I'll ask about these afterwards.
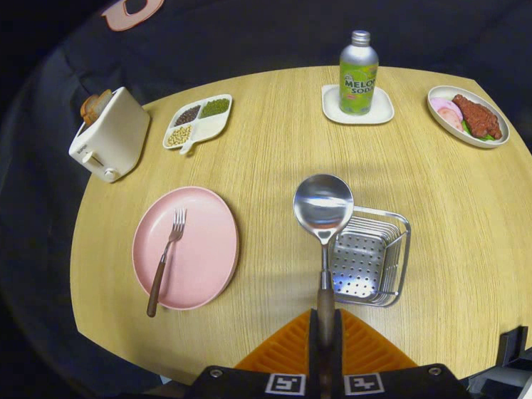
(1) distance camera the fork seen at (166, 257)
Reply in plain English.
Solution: The scene depth at the fork seen at (166, 257) is 14.0 inches.
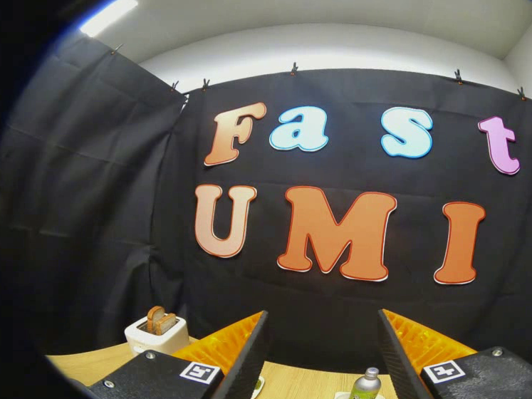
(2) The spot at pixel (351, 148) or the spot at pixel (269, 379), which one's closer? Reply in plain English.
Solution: Between the spot at pixel (269, 379) and the spot at pixel (351, 148), the lens is nearest to the spot at pixel (269, 379).
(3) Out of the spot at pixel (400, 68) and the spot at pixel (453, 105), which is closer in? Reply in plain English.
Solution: Of the spot at pixel (400, 68) and the spot at pixel (453, 105), the one in front from the camera's view is the spot at pixel (453, 105).
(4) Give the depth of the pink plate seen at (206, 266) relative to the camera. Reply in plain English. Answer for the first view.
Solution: The pink plate seen at (206, 266) appears at a camera distance of 13.0 inches.
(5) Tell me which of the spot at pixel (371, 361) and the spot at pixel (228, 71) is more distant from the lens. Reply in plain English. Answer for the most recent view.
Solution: Ranking the spot at pixel (371, 361) and the spot at pixel (228, 71) by depth, the farther comes out as the spot at pixel (228, 71).
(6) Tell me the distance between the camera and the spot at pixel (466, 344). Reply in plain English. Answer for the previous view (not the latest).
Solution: The depth of the spot at pixel (466, 344) is 6.5 inches.
